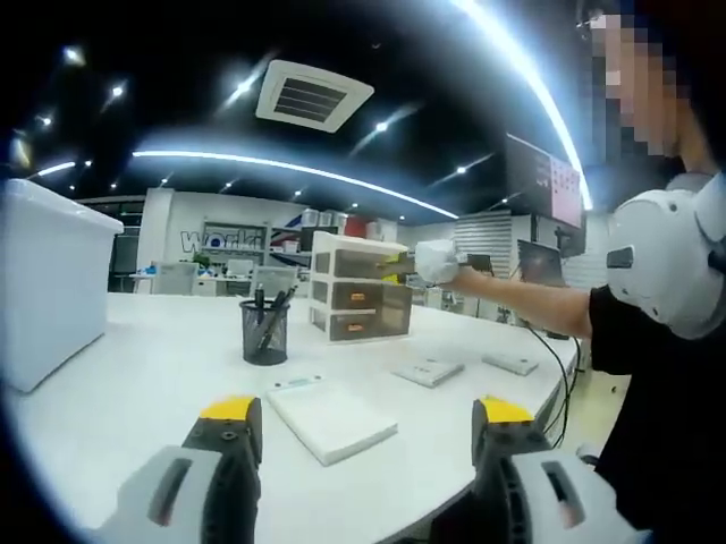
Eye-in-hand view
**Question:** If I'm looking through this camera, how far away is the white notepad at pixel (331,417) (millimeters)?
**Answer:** 214 mm

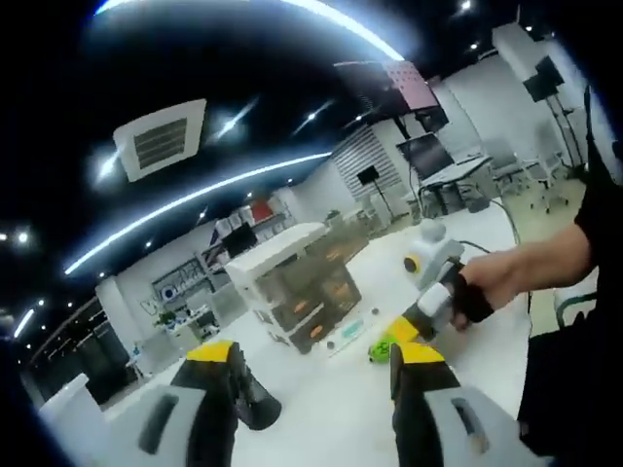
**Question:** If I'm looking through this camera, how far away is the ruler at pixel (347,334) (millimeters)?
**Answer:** 414 mm

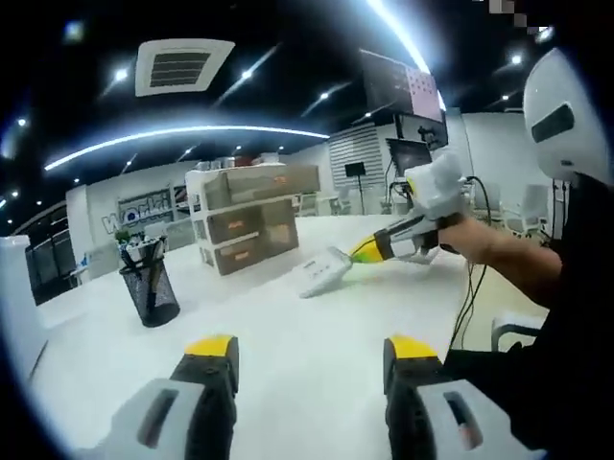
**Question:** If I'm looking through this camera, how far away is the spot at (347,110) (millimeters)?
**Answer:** 3843 mm

